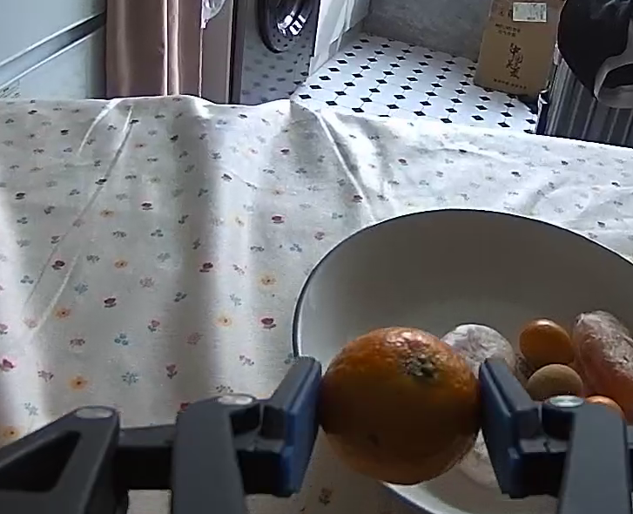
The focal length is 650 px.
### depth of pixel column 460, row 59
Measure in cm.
266

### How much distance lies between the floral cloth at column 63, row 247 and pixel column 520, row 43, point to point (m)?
2.28

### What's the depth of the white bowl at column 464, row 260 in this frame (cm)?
35

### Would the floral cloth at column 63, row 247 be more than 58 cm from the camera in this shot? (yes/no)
No

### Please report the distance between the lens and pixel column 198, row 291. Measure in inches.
13

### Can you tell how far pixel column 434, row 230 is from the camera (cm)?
35

